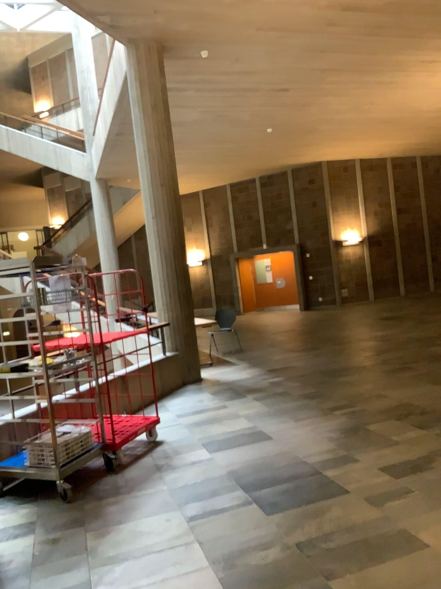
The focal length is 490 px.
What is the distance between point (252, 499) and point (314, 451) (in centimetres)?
89

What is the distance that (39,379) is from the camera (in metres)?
4.22

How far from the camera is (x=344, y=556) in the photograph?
248cm

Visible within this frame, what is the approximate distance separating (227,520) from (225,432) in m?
1.65

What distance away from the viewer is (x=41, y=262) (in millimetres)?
4160

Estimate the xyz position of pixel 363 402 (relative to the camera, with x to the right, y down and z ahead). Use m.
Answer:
(1.41, 1.10, 4.93)

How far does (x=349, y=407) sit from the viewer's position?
4.85 metres

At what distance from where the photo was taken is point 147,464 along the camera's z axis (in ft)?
13.2

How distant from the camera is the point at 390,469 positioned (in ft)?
11.2

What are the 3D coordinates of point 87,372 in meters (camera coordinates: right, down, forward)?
(-1.17, 0.70, 4.30)

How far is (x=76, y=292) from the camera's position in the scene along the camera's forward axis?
163 inches

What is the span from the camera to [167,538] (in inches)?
112

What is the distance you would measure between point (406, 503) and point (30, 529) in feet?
7.75

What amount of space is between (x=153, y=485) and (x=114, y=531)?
625 millimetres

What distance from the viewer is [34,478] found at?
3.64 meters

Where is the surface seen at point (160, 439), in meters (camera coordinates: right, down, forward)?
(-0.57, 1.37, 4.62)

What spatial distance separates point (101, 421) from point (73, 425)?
276 mm
